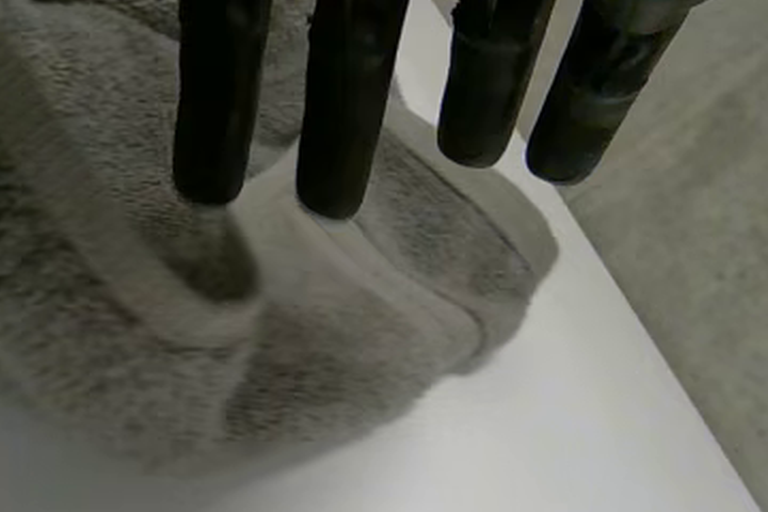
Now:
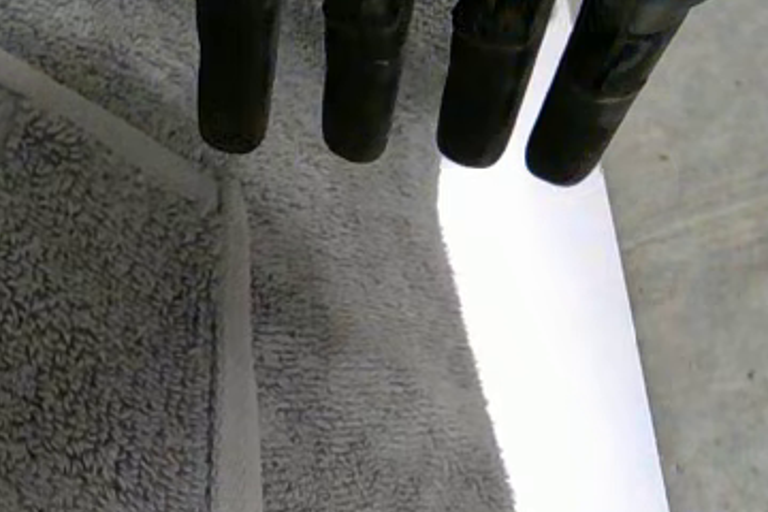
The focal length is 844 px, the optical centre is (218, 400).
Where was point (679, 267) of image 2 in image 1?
[624, 204]
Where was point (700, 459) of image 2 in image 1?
[707, 361]
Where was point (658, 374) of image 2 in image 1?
[642, 301]
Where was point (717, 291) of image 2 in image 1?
[665, 214]
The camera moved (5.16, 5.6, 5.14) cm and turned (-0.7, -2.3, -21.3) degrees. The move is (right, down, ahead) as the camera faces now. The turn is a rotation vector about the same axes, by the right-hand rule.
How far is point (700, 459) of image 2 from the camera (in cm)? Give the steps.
Same point in image 1: (707, 361)
Lens distortion: small
Corrected for the turn = (707, 361) rotated by (0.7, 2.3, 21.3) degrees = (734, 541)
Parallax in y = 541 - 459 = 82 px
Pixels from centre = 541 - 400 = 141 px
Depth = (focal length · move down - pixels from centre · move ahead) / parallax = (844 · 5.6 - 141 · 5.14) / 82 = (4726.4 - 724.74) / 82 = 4001.66 / 82 = 48.8 cm
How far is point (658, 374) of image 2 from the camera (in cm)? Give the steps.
Same point in image 1: (642, 301)
Lens distortion: small
Corrected for the turn = (642, 301) rotated by (0.7, 2.3, 21.3) degrees = (694, 459)
Parallax in y = 459 - 374 = 85 px
Pixels from centre = 459 - 400 = 59 px
Depth = (focal length · move down - pixels from centre · move ahead) / parallax = (844 · 5.6 - 59 · 5.14) / 85 = (4726.4 - 303.26) / 85 = 4423.14 / 85 = 52.0 cm
